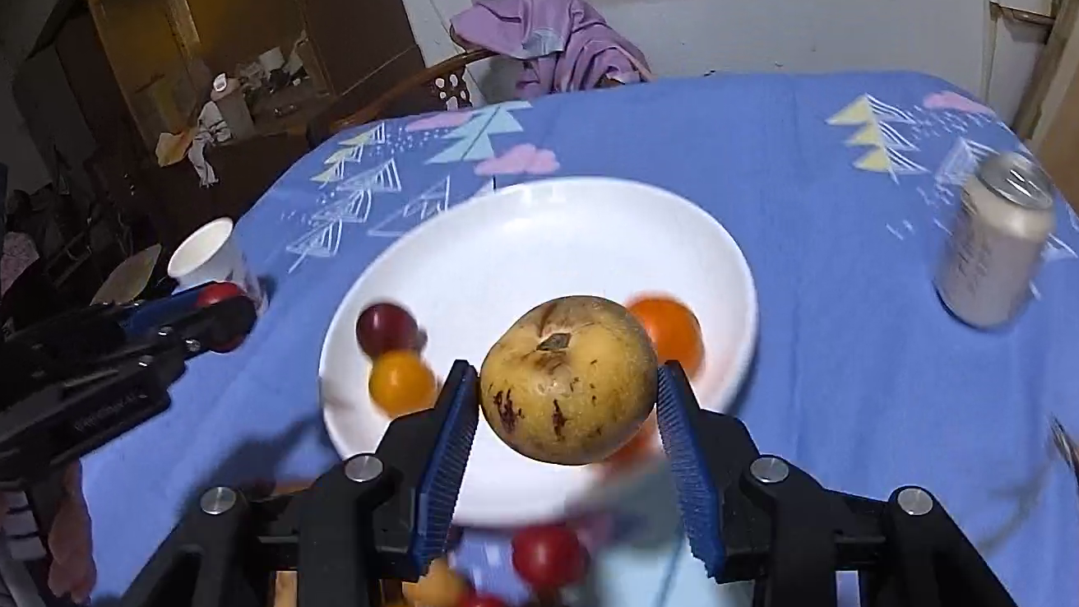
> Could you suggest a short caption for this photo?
Gripper holding fruit over a plate
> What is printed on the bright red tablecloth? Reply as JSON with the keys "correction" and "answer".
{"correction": "The tablecloth is blue, not red.", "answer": "Trees and pink cloud shapes"}
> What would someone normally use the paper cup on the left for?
It is normally used for holding a drink.
> 2 centimeters of clearance, enough for the yellow-brown spotted pear located at 568,380? Write 1 for yes and 0 for no.
0
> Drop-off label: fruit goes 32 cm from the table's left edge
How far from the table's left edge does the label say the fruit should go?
32 cm
> What distance separates the drink can located at 994,252 from the camera?
Around 19.5 centimeters
> hey which is further back, the small yellow fruit located at 400,380 or the plate located at 550,228
The plate
